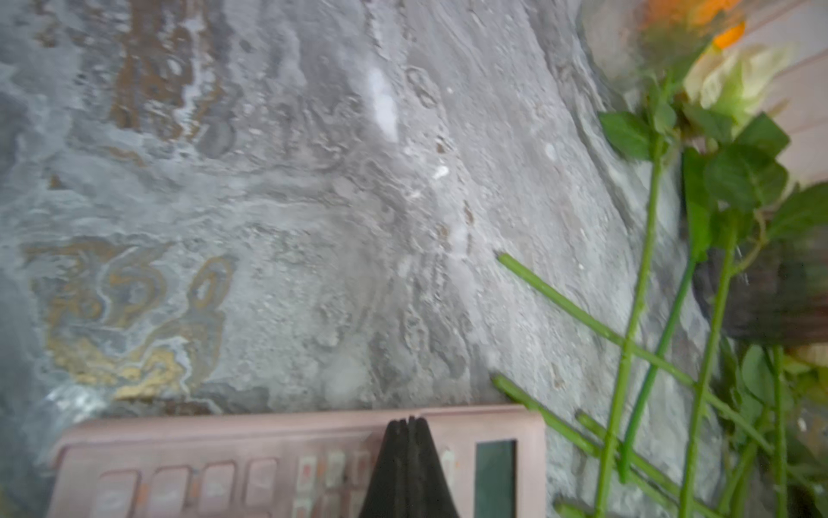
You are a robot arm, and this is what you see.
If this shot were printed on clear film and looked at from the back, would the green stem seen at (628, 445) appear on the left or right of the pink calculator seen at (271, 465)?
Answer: left
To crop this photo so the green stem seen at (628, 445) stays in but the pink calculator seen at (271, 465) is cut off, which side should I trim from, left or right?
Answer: left
